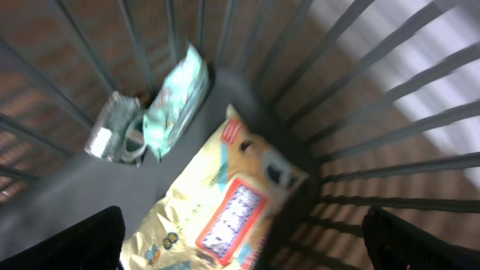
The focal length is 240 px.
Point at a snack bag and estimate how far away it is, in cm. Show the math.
Location: (202, 232)
Edges: (173, 183), (260, 250)
Span in pixels = √((260 − 173)² + (250 − 183)²) = 110 px
Real span ≈ 12.2 cm
Depth = focal length × real span / span in pixels = 240 × 12.2 / 110 = 26.6 cm
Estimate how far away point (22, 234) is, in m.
0.237
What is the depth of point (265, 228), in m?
0.276
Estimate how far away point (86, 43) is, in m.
0.161
